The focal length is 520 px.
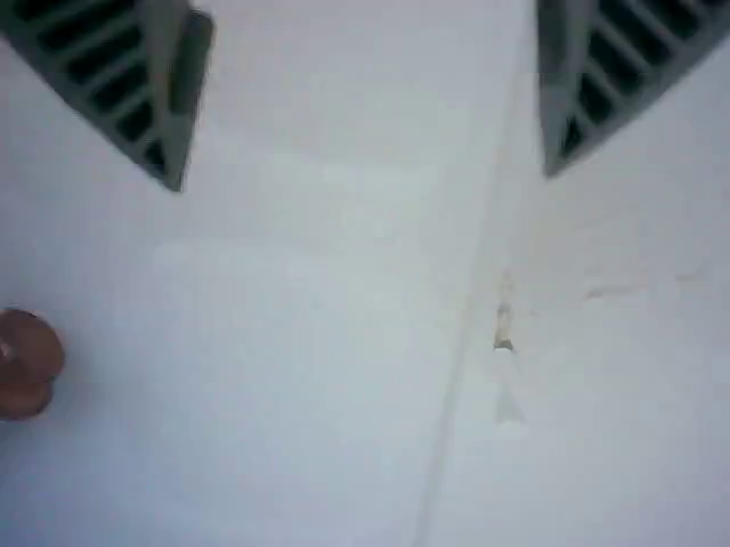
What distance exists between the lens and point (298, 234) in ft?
0.63

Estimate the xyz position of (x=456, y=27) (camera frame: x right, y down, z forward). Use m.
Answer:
(0.042, -0.097, 0.210)

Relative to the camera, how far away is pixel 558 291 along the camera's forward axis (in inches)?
7.78

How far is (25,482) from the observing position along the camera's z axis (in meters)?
0.17

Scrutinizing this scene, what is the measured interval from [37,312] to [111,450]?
0.178 feet

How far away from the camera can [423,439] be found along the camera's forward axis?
18.5 centimetres

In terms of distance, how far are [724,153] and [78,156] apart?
0.25m

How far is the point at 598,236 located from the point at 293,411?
0.13 metres

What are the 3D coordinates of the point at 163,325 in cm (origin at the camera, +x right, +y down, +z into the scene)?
(-6.7, 2.1, 18.3)

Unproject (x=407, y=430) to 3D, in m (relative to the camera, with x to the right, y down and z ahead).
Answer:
(0.020, 0.058, 0.185)

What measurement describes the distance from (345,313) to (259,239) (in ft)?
0.14

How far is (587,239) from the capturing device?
20.2 cm

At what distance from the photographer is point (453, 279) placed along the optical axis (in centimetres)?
19.5

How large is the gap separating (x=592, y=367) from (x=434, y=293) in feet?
0.21

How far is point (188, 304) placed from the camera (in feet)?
0.61

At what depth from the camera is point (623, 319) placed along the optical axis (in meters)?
0.20

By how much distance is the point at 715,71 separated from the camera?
21.6 cm

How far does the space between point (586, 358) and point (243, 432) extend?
12.8 centimetres
